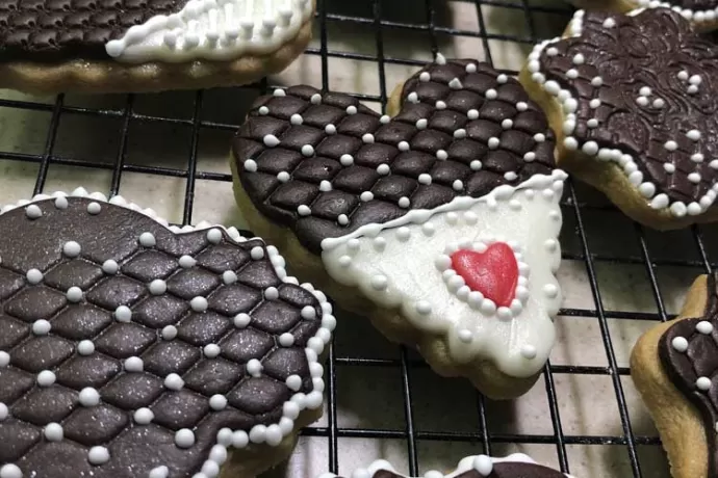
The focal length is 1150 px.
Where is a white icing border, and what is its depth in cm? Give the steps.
Pixel: (449, 207)
Endpoints: (322, 244), (565, 174)
Size in pixels = √((565 - 322)² + (244 - 174)²) = 253 px
True size ≈ 5.9 cm
Depth = focal length · true size / size in pixels = 1150 · 5.9 / 253 = 26.8 cm
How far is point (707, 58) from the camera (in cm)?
31.1
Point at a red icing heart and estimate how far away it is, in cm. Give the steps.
Pixel: (489, 271)
Endpoints: (456, 251), (515, 288)
Size in pixels = √((515 - 456)² + (288 - 251)²) = 70 px
True size ≈ 1.6 cm
Depth = focal length · true size / size in pixels = 1150 · 1.6 / 70 = 26.3 cm
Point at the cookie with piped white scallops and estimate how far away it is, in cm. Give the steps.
Pixel: (418, 214)
Endpoints: (265, 96), (553, 317)
Size in pixels = √((553 - 265)² + (317 - 96)²) = 363 px
True size ≈ 8.4 cm
Depth = focal length · true size / size in pixels = 1150 · 8.4 / 363 = 26.6 cm
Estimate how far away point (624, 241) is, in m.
0.30
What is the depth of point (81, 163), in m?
0.28
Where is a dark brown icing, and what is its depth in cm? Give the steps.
Pixel: (389, 150)
Endpoints: (239, 175), (545, 122)
Size in pixels = √((545 - 239)² + (175 - 122)²) = 311 px
True size ≈ 7.4 cm
Depth = focal length · true size / size in pixels = 1150 · 7.4 / 311 = 27.4 cm
